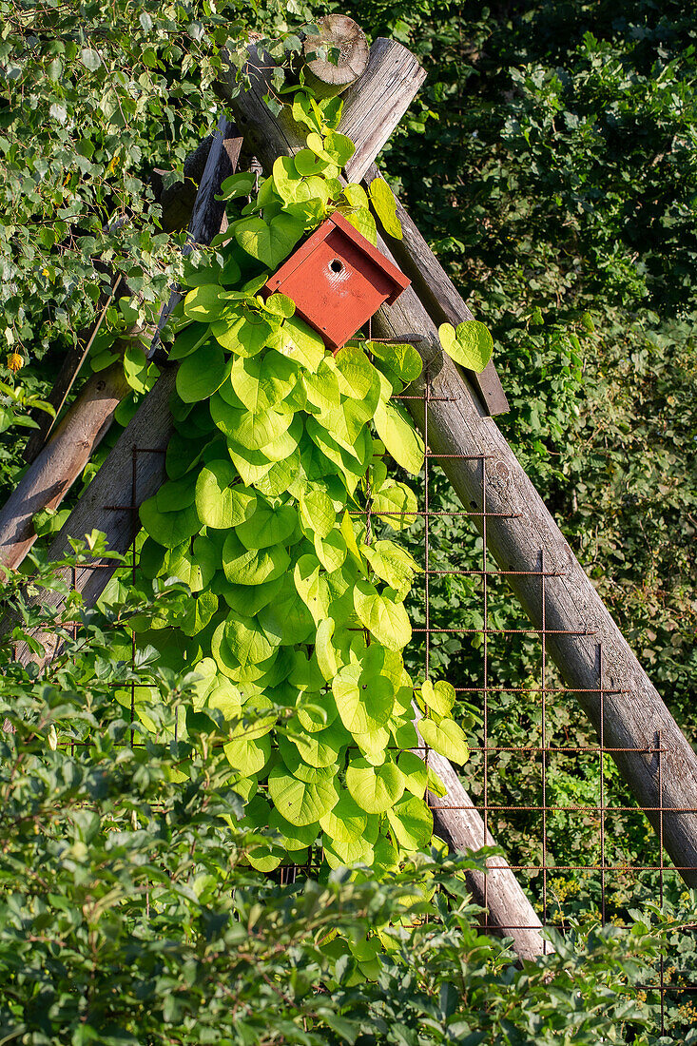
the wooden post at (438, 296) to the green climbing plant on frame at (298, 532) straight line: 2.4 ft
the red birdhouse at (338, 280) depth from viewpoint: 8.8 ft
true distance the red birdhouse at (338, 280) to the spot at pixel (223, 802): 4.0 ft
the spot at pixel (223, 802) vs the green climbing plant on frame at (298, 532) closest: the spot at pixel (223, 802)
